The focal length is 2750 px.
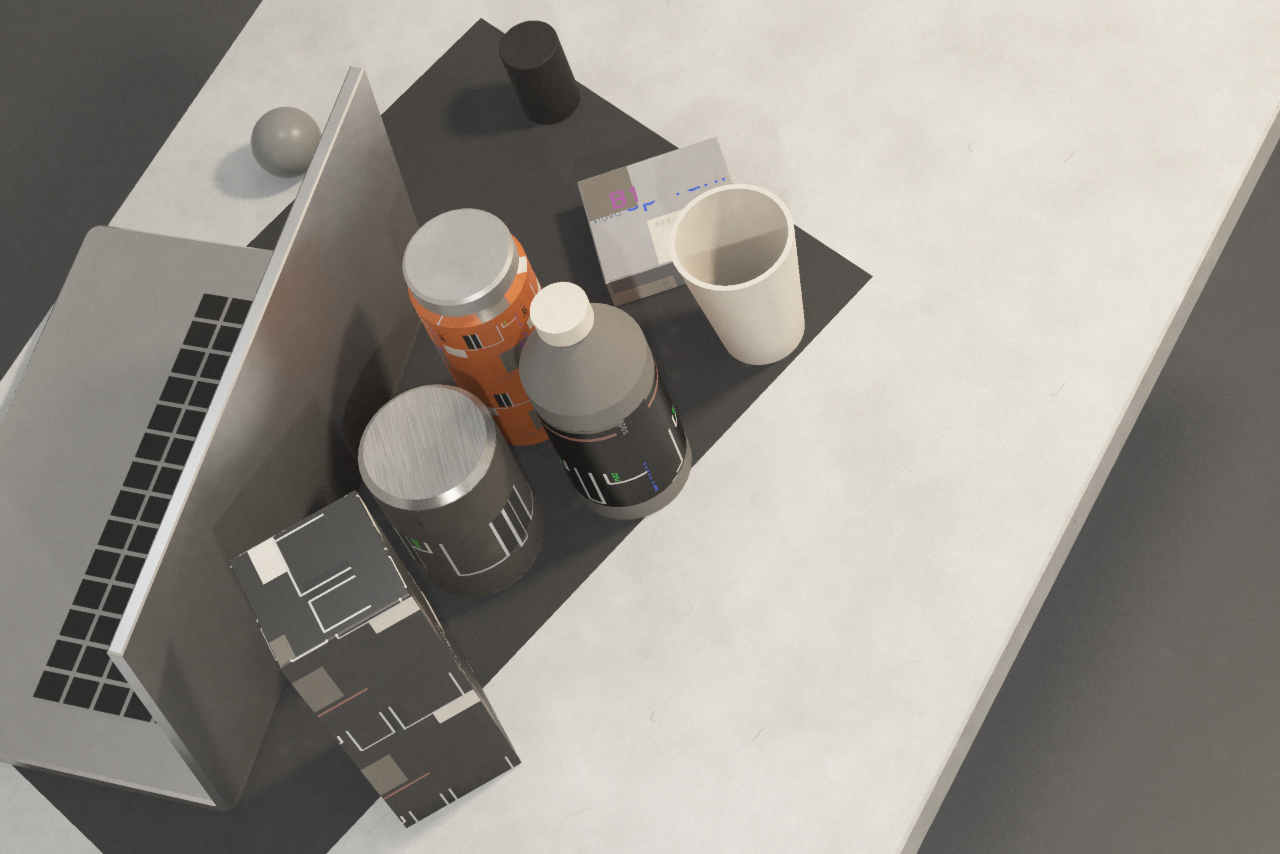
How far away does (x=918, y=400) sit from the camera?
4.891ft

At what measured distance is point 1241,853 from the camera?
197.6cm

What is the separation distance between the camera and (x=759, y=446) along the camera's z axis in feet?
4.92

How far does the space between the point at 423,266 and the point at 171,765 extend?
11.87 inches

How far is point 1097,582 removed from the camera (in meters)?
2.10

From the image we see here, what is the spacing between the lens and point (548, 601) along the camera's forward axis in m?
1.48

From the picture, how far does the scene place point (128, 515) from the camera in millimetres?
1551

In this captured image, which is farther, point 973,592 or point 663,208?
point 663,208

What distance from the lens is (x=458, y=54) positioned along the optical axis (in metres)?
1.68

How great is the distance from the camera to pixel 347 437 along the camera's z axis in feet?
4.93

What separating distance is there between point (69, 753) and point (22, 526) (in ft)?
0.49

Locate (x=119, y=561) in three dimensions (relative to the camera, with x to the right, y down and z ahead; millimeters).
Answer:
(-291, 75, 1538)

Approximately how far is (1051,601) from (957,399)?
2.141 ft

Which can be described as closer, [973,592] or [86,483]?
[973,592]

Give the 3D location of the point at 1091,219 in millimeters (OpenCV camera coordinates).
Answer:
(250, -115, 1523)

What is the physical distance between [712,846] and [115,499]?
41.2cm

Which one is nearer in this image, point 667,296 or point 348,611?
point 348,611
